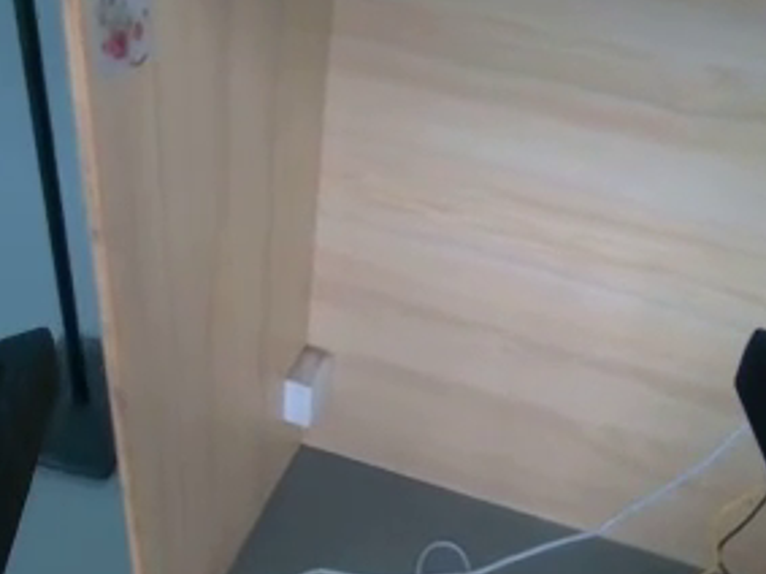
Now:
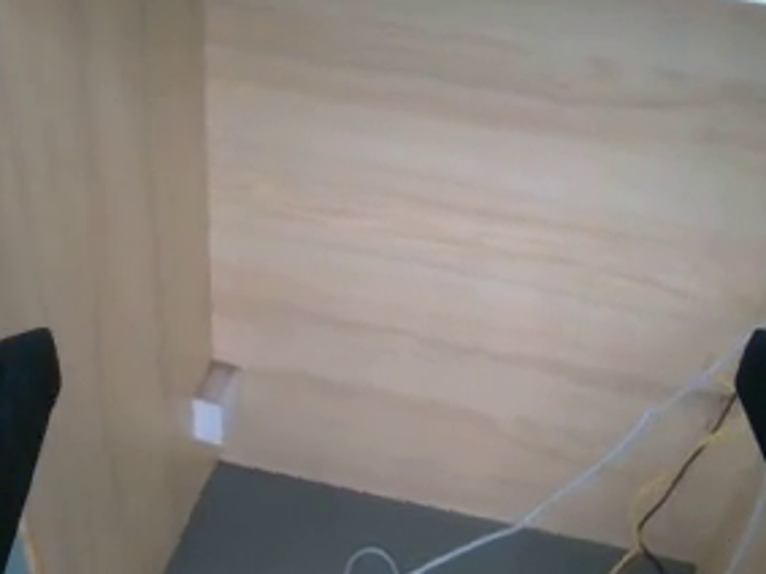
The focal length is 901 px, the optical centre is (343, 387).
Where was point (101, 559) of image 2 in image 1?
[189, 521]
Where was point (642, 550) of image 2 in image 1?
[721, 570]
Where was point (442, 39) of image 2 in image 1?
[565, 41]
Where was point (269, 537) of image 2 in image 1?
[346, 521]
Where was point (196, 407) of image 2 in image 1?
[287, 388]
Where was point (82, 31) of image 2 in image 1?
[226, 11]
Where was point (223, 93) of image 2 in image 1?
[344, 83]
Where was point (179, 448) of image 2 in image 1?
[268, 427]
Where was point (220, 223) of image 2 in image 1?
[328, 209]
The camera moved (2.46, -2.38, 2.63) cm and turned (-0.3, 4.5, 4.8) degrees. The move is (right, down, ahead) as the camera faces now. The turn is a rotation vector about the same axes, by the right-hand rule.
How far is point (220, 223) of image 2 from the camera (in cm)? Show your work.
Match in image 1: (328, 209)
Lens distortion: small
Corrected for the turn = (328, 209) rotated by (0.3, -4.5, -4.8) degrees = (242, 208)
Parallax in x = 242 - 220 = 22 px
Pixels from centre = 242 - 343 = -101 px
Depth = (focal length * move right - pixels from centre * move ahead) / parallax = (901 * 2.46 - (-101) * 2.63) / 22 = (2216.46 - (-265.63)) / 22 = 2482.09 / 22 = 112.8 cm
